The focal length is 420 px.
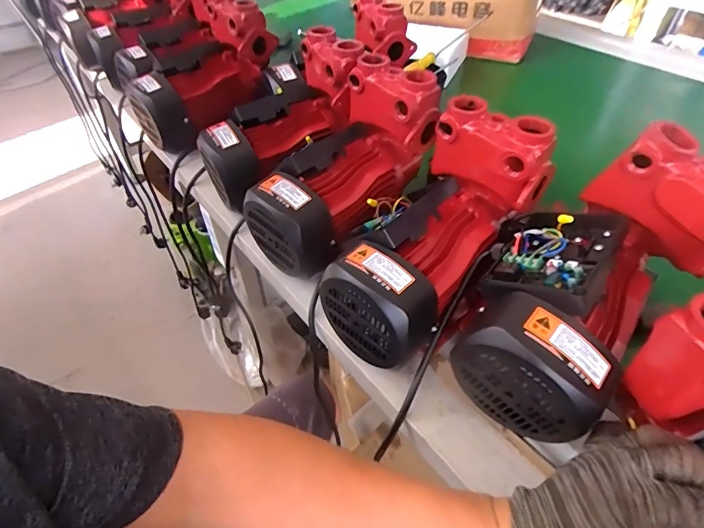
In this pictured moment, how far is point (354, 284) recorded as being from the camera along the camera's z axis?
15.37 inches

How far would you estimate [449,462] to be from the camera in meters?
0.394

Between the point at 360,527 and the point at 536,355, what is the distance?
179 millimetres

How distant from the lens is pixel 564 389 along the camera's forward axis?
31.7cm

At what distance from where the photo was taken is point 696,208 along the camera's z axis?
34.9cm

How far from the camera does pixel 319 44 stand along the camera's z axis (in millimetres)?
572

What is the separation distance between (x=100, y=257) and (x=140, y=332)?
331 mm

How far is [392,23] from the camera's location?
642 millimetres

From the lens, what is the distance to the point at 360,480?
0.306 m

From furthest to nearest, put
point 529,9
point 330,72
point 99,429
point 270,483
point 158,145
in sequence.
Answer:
point 529,9, point 158,145, point 330,72, point 270,483, point 99,429

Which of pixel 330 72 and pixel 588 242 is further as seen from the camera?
pixel 330 72

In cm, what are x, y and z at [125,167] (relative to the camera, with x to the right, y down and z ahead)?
(-94.6, -40.2, 171.1)

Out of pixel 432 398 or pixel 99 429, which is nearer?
pixel 99 429

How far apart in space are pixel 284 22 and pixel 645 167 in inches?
46.62

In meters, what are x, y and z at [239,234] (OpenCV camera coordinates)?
(-0.165, -0.043, 0.605)

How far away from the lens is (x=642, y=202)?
0.375 meters

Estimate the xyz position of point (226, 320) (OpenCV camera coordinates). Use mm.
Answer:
(-392, 177, 1289)

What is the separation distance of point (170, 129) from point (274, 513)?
2.184 ft

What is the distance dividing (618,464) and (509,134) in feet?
0.948

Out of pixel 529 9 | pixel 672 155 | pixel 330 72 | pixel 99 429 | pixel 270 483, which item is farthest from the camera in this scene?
pixel 529 9

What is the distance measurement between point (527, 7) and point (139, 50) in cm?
79.1

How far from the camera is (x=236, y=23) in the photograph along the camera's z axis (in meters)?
0.646

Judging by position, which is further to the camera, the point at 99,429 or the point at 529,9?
the point at 529,9
